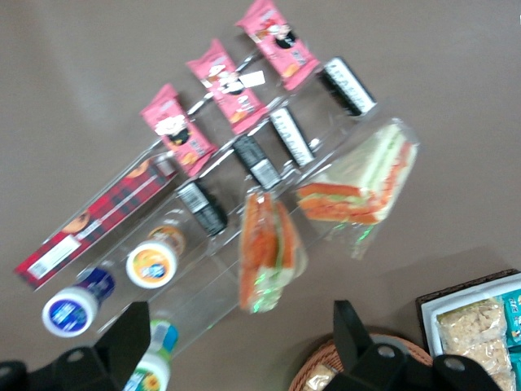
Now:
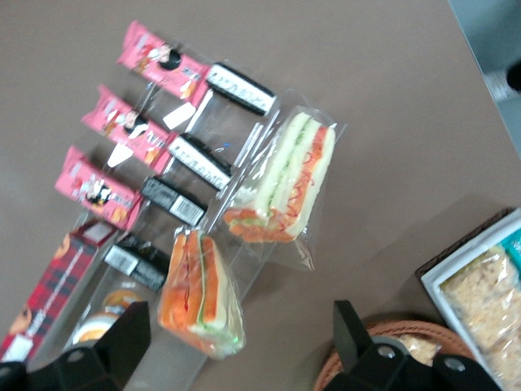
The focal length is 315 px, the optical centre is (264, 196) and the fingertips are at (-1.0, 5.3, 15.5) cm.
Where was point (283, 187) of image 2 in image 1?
[379, 178]
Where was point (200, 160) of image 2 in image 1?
[294, 134]
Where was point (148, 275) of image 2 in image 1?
[211, 219]
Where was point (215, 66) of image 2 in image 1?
[336, 59]
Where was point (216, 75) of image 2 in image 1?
[334, 67]
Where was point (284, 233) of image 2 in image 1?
[369, 216]
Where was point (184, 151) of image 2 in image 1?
[283, 122]
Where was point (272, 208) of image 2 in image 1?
[372, 191]
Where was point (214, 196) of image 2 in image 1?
[290, 170]
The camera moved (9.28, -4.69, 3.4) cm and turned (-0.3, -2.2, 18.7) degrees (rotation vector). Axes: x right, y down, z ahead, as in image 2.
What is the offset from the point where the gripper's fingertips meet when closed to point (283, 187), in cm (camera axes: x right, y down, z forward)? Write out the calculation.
Same point in image 1: (379, 178)
Lens distortion: small
Without the rotation = (379, 178) rotated by (0.3, 2.2, -18.7) degrees = (380, 138)
Disparity in x = 380 - 283 = 97 px
Pixels from centre = 380 - 264 = 116 px
Depth = (focal length * move right - pixels from centre * move ahead) / disparity = (315 * 9.28 - 116 * 3.4) / 97 = (2923.2 - 394.4) / 97 = 2528.8 / 97 = 26.1 cm
Right of the camera = (x - centre x) * depth / focal length = (283 - 264) * 26.1 / 315 = 1.6 cm
Down from the camera = (y - centre y) * depth / focal length = (187 - 196) * 26.1 / 315 = -0.7 cm
Offset = (right, down, depth) - fingertips = (1.6, -0.7, 26.1) - (-1.0, 5.3, 15.5) = (2.6, -6.0, 10.6) cm
Between the fingers? no
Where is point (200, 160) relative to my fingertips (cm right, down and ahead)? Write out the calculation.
Same point in image 1: (294, 134)
Lens distortion: small
Without the rotation = (294, 134) rotated by (0.3, 2.2, -18.7) degrees = (284, 124)
Disparity in x = 284 - 200 = 84 px
Pixels from centre = 284 - 264 = 20 px
Depth = (focal length * move right - pixels from centre * move ahead) / disparity = (315 * 9.28 - 20 * 3.4) / 84 = (2923.2 - 68) / 84 = 2855.2 / 84 = 34.0 cm
Right of the camera = (x - centre x) * depth / focal length = (200 - 264) * 34.0 / 315 = -6.9 cm
Down from the camera = (y - centre y) * depth / focal length = (160 - 196) * 34.0 / 315 = -3.9 cm
Offset = (right, down, depth) - fingertips = (-6.9, -3.9, 34.0) - (-1.0, 5.3, 15.5) = (-5.9, -9.2, 18.5) cm
Between the fingers? no
